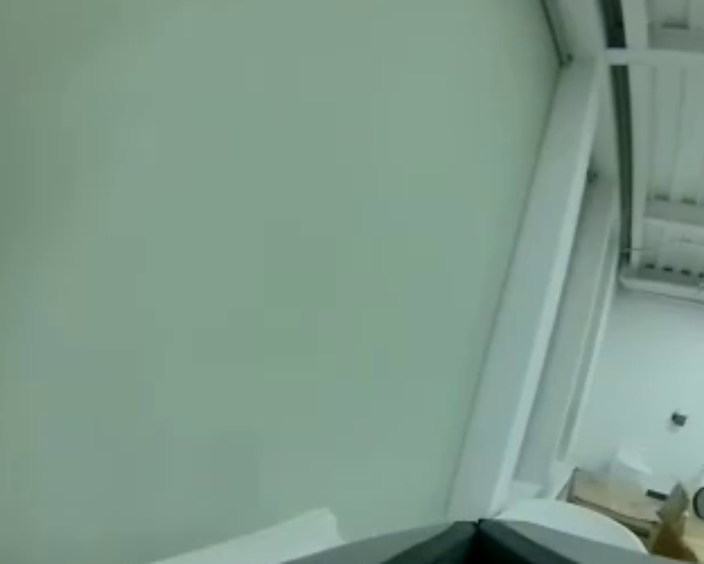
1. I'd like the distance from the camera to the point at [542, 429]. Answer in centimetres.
Roughly 172.5 cm.
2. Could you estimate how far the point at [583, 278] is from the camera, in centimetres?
The camera is 185.1 cm from the point at [583, 278].
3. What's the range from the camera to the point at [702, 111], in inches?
I'd estimate 50.4 in.
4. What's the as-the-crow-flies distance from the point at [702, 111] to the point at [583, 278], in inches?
Looks like 52.7 in.
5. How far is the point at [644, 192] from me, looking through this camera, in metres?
The depth is 1.975 m.
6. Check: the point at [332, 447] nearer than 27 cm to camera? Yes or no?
no
